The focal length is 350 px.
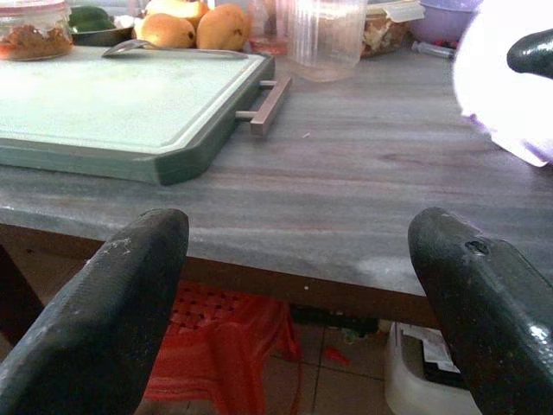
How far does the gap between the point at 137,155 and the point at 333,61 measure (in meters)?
0.283

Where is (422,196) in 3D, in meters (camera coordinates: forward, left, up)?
(0.231, -0.095, 0.006)

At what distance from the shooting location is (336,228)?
0.206 m

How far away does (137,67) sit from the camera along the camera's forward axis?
1.364 feet

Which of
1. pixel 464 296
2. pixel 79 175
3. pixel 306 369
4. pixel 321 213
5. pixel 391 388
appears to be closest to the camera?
pixel 464 296

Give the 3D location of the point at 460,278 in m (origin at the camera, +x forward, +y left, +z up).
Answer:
(0.073, -0.038, -0.015)

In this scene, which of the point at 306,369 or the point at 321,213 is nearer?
the point at 321,213

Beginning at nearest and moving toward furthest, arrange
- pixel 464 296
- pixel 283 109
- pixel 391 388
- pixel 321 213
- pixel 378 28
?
1. pixel 464 296
2. pixel 321 213
3. pixel 283 109
4. pixel 378 28
5. pixel 391 388

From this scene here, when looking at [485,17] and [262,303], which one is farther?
[262,303]

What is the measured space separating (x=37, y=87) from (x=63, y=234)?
0.218 metres

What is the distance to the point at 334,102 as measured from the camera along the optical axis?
37.2cm

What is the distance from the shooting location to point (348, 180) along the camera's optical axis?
24.7 centimetres

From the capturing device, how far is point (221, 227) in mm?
207

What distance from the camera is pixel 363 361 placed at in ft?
2.920

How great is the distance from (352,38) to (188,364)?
45.0 cm

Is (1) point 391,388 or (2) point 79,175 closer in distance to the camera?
(2) point 79,175

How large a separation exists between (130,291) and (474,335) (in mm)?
67

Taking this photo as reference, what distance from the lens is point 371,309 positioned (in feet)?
0.665

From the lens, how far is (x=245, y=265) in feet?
0.662

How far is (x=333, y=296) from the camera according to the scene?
7.98 inches

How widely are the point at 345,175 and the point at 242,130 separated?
4.32 inches

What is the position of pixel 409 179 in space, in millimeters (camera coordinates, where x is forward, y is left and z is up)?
(248, -92, 19)

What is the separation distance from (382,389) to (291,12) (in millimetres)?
831
